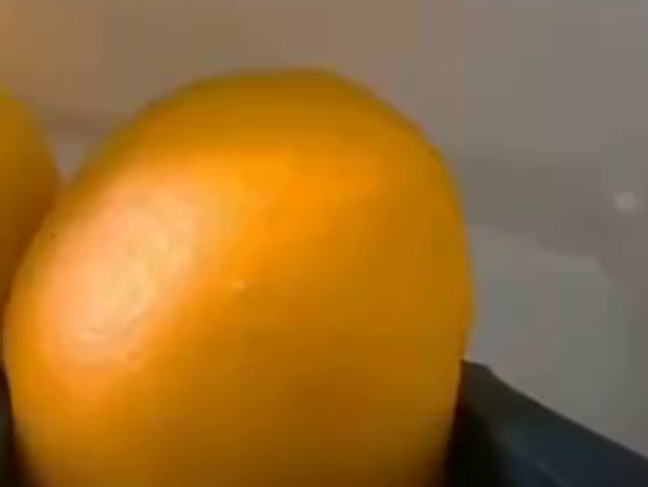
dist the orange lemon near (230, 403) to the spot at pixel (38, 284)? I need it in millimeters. Looks like 25 millimeters.
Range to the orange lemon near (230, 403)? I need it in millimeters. I'd say 79 millimeters.
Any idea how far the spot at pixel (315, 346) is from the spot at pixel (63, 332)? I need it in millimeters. About 24 millimeters apart.
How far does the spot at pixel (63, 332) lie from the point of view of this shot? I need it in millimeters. That's 84 millimeters.
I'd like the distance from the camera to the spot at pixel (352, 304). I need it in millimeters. 84 millimeters.
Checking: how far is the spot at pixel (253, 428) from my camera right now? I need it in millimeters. 80 millimeters from the camera.
